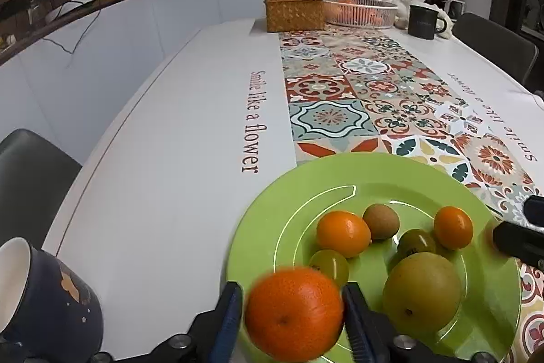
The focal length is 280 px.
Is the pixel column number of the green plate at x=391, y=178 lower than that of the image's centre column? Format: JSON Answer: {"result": "no"}
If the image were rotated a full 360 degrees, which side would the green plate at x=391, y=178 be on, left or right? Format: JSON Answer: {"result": "right"}
